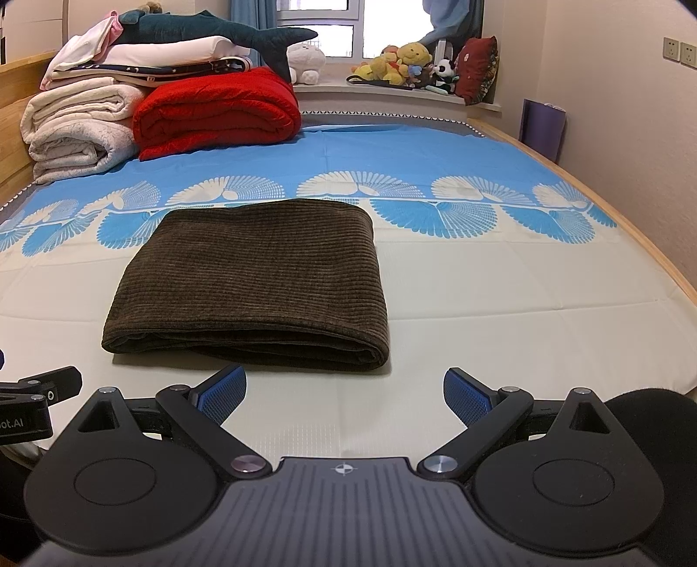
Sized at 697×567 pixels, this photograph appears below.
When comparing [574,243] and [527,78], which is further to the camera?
[527,78]

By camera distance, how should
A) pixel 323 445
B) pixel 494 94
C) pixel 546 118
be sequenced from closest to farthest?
1. pixel 323 445
2. pixel 546 118
3. pixel 494 94

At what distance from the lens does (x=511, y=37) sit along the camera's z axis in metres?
1.093

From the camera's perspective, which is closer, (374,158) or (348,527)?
(348,527)

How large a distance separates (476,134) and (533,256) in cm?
98.5

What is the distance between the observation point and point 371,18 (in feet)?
5.568

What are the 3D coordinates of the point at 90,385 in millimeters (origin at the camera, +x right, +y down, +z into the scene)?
(-299, 109, 291)

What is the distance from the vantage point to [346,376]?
32.5cm

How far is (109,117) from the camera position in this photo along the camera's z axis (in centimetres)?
82.2

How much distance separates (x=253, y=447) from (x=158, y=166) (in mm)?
942

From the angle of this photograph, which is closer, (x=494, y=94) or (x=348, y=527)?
(x=348, y=527)

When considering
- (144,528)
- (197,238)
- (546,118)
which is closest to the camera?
(144,528)

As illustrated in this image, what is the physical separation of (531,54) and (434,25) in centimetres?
66.7

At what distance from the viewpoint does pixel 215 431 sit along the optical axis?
0.218ft

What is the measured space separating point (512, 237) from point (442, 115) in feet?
3.719

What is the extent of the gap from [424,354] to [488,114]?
5.042 ft

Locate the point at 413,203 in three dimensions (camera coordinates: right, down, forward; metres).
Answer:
(0.144, -0.185, 0.657)

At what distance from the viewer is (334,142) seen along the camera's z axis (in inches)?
39.43

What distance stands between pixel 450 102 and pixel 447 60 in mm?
279

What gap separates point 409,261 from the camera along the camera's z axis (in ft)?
1.606

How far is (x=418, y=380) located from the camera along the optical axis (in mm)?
323

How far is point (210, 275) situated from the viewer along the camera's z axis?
14.13 inches

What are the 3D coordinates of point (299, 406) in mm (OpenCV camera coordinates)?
(-41, 107, 296)
